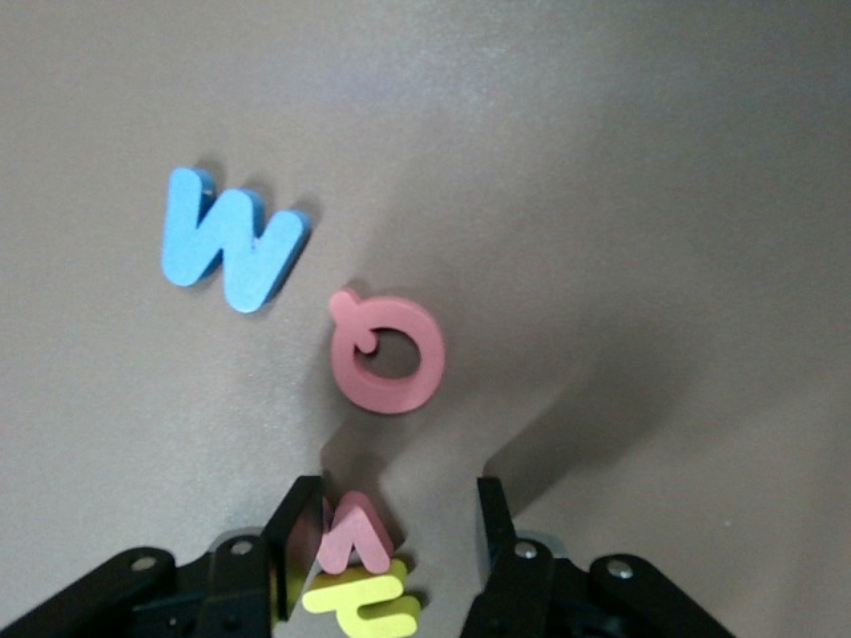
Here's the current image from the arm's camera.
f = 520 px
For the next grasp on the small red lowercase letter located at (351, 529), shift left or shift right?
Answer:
left
